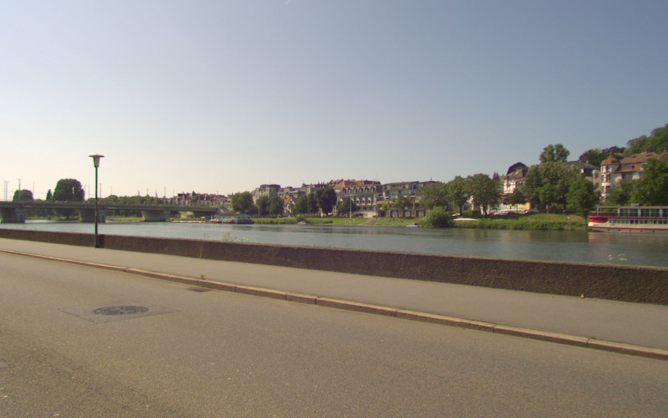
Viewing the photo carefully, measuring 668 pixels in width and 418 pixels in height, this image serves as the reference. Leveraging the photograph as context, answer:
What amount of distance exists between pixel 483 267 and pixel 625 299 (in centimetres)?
230

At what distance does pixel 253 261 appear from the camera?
1315 cm

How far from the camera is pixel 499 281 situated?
9.27 m

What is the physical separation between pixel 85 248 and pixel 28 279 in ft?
33.9

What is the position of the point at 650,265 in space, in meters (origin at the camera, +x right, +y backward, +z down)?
(5.22, -8.17, 0.91)

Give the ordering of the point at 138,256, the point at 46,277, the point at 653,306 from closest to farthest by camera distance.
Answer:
the point at 653,306 < the point at 46,277 < the point at 138,256

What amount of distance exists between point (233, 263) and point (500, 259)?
7.70 meters

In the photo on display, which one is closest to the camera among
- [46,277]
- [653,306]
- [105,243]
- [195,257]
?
[653,306]

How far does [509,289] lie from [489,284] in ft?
1.23

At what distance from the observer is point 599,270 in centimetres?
828

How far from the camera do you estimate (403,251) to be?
1253 cm

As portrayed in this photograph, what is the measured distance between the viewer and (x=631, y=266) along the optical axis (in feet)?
26.8

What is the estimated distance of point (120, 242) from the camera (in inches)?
701

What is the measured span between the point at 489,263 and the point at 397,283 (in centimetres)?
186

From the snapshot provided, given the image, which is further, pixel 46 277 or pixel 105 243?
pixel 105 243

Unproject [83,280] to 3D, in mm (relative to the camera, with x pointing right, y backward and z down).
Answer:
(-6060, -10474, 1689)

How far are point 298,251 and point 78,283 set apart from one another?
5.42m

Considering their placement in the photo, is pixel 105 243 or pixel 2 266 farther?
pixel 105 243

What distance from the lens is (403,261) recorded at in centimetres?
1042

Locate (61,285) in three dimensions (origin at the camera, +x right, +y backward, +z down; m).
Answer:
(-5.93, -9.39, 1.63)

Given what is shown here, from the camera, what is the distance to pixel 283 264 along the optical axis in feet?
41.1

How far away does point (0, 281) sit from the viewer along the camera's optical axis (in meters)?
9.66

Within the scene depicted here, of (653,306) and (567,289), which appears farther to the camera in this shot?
(567,289)
